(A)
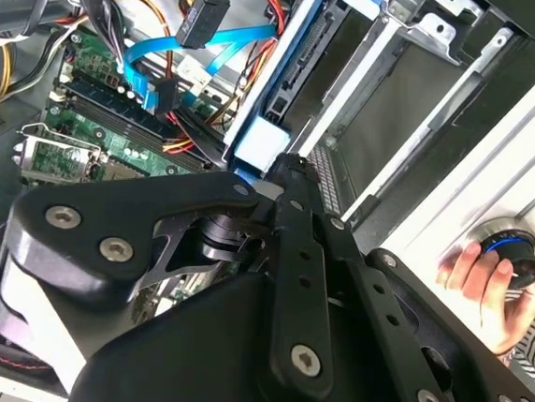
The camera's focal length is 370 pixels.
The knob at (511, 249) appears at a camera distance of 38.0 cm.
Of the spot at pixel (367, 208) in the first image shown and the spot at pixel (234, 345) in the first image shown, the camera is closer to the spot at pixel (234, 345) in the first image shown.
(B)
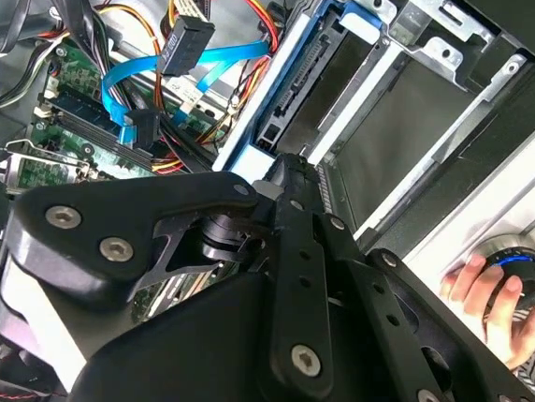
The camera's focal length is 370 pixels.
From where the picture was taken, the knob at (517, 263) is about 36.9 cm away.
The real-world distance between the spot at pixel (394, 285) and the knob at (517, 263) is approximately 33.7 cm.
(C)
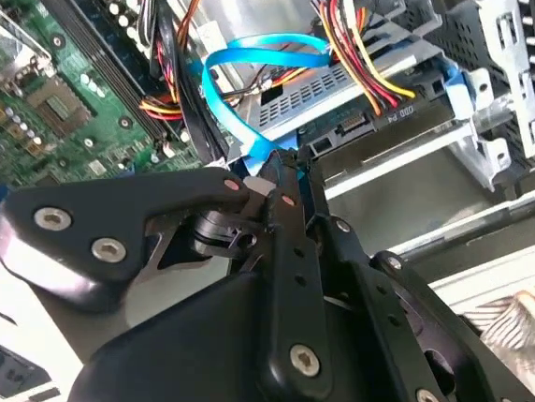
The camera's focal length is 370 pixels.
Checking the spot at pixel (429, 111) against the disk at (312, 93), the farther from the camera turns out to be the disk at (312, 93).
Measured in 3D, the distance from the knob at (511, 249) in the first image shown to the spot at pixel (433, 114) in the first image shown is 28.1 cm.
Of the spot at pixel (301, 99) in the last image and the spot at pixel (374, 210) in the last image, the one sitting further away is the spot at pixel (374, 210) in the last image.
